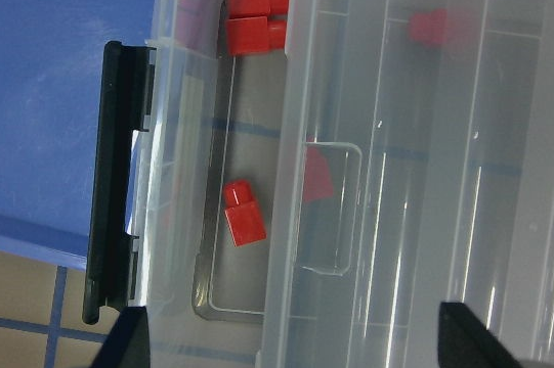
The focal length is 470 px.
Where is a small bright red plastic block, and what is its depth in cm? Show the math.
Position in the image: (245, 221)
Edge pixels: (233, 181), (251, 242)
Size in the image = √((251 - 233)² + (242 - 181)²) = 64 px
Physical size ≈ 5.8 cm
Depth = focal length · physical size / size in the image = 470 · 5.8 / 64 = 42.6 cm
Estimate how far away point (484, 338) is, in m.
0.120
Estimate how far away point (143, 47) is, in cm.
29.5
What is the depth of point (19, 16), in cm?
44.9
